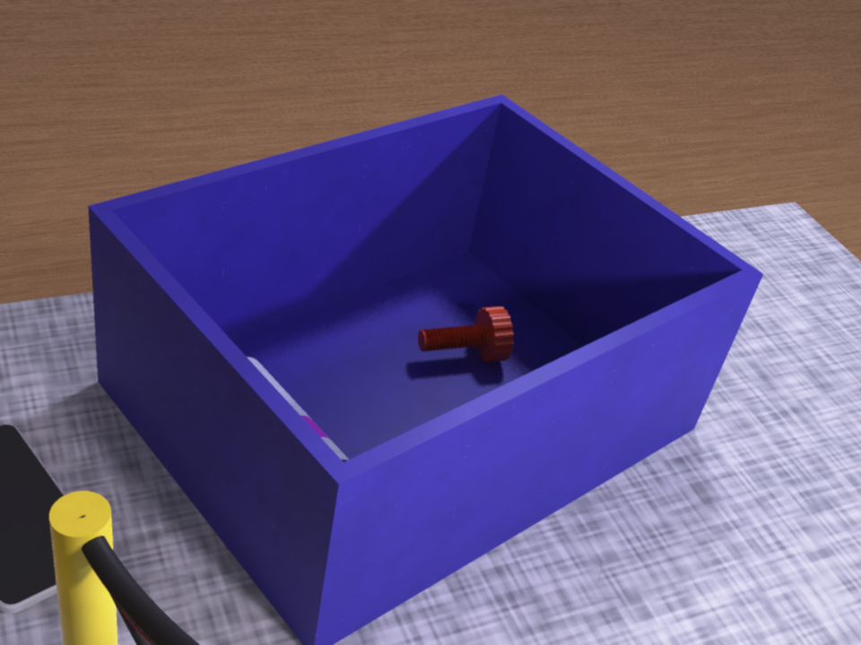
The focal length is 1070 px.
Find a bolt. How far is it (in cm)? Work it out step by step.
Location: (481, 335)
Opposite edges: (418, 334), (513, 334)
Span in the image = 513 − 418 = 95 px
Physical span ≈ 8.2 cm
Depth = focal length × physical span ÷ span in the image = 1070 × 8.2 ÷ 95 = 92.4 cm
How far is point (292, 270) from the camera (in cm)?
91.4
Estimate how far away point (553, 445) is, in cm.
75.1
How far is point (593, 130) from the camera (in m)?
2.748
